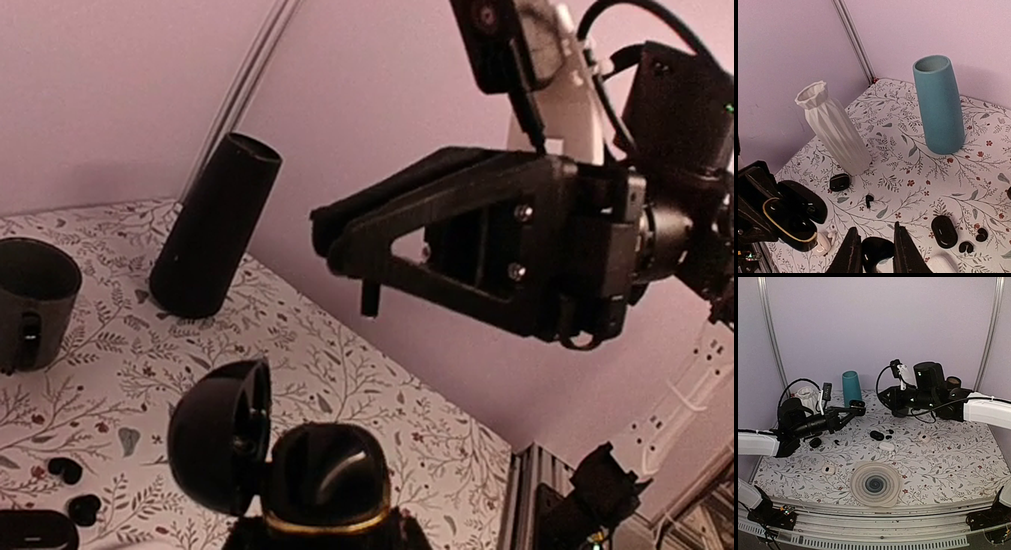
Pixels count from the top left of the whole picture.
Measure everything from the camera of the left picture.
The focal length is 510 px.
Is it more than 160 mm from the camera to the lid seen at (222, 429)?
No.
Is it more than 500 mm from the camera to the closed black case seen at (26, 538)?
No.
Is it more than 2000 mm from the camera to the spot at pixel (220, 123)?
No.
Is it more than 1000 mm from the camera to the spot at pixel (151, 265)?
No.
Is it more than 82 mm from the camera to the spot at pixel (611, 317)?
Yes.
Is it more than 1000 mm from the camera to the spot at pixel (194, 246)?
No.
